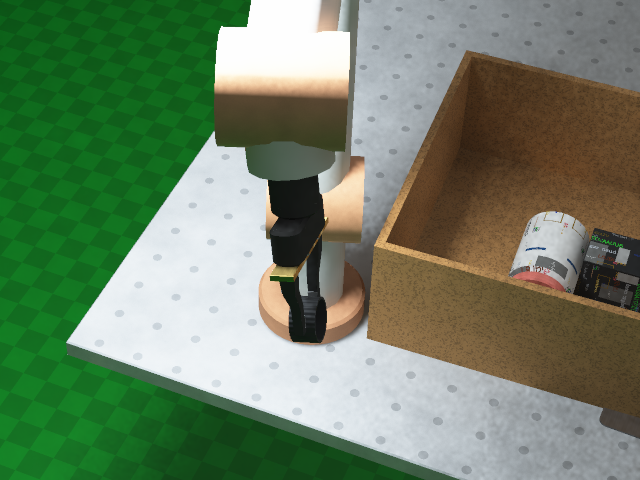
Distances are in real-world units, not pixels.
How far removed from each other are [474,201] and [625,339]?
0.402 m

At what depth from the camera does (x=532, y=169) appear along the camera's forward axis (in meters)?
2.032

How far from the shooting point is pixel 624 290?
1812 millimetres

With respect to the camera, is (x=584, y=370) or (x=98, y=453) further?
(x=98, y=453)

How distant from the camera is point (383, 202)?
198.1cm

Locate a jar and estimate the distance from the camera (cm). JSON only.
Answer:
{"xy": [551, 251], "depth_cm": 180.2}

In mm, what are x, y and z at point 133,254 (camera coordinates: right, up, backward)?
(-249, -19, -1898)

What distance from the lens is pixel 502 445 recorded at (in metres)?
1.698

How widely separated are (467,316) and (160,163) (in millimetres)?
1641

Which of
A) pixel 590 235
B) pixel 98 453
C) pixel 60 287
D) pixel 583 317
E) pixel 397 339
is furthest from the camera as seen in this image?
pixel 60 287

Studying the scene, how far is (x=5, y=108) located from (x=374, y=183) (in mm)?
1595

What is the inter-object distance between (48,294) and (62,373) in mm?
215

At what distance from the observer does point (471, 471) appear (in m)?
1.671

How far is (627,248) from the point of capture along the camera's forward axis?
1.819 m

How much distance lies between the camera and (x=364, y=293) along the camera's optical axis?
181.9cm

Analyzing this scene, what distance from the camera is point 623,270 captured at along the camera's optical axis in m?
1.792

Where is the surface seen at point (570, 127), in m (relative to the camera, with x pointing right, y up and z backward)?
(0.346, 0.155, -1.965)

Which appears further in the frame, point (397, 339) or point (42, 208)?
point (42, 208)
